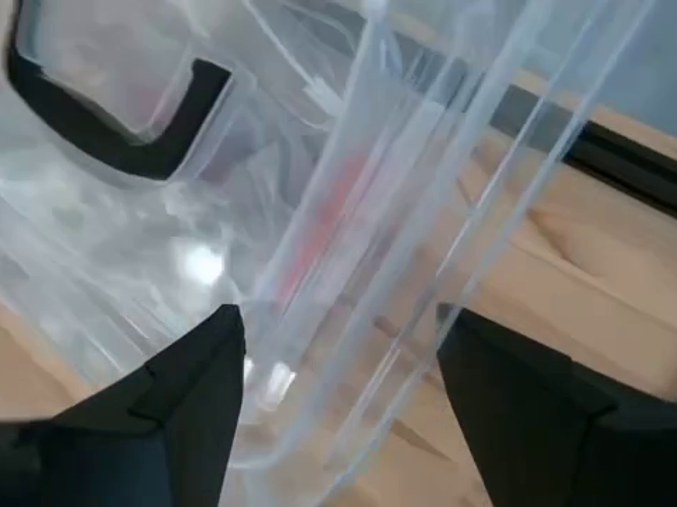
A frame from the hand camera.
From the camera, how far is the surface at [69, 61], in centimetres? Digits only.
35.2
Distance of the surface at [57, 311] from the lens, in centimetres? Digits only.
32.0
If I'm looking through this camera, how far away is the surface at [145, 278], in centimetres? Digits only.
31.0
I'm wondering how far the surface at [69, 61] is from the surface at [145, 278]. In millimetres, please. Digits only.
196
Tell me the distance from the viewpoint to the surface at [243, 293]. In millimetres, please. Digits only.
294
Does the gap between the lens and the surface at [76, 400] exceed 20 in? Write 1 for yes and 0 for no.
0
